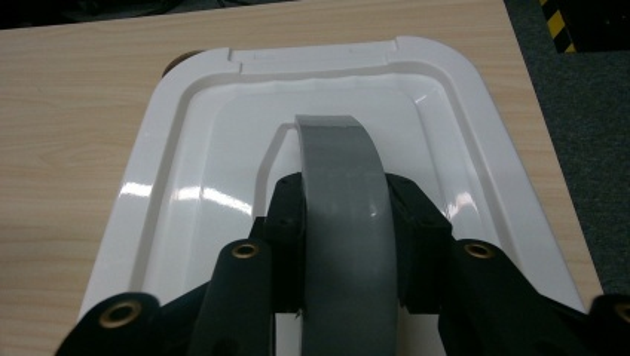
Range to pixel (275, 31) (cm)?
27.4
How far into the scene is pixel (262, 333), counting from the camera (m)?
0.049
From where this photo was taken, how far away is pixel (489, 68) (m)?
0.217
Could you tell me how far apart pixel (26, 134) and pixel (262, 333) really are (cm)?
31.3
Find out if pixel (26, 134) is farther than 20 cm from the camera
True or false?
true
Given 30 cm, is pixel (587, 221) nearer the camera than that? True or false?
false
